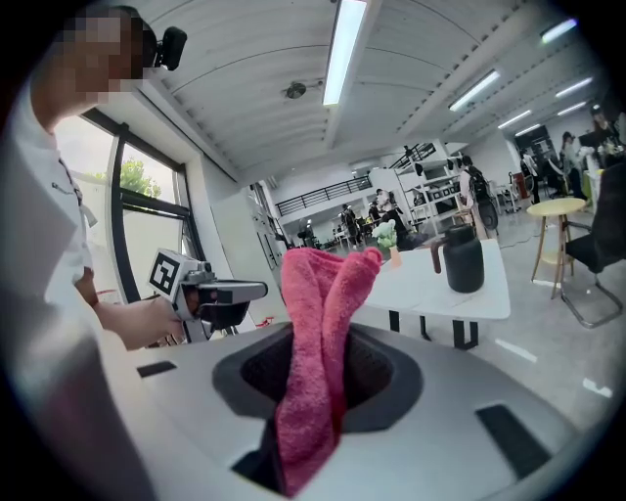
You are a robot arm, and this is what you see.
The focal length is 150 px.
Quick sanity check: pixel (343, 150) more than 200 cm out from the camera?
Yes.
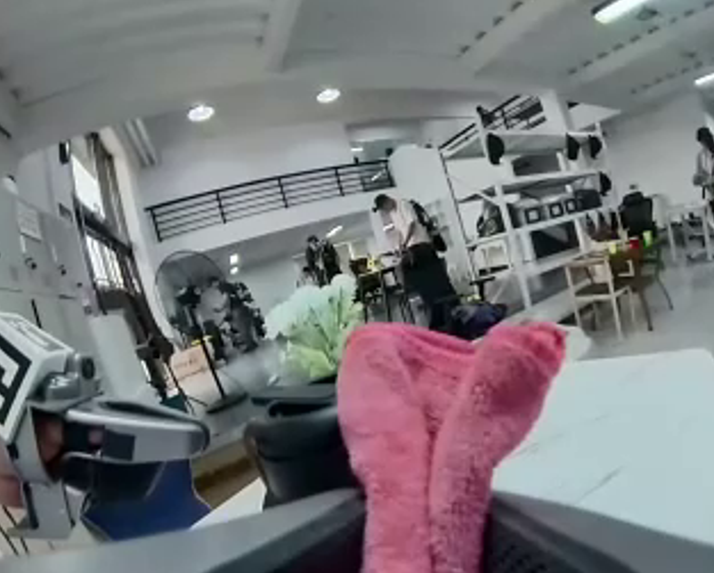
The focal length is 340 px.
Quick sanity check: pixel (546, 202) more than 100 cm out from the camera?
Yes.
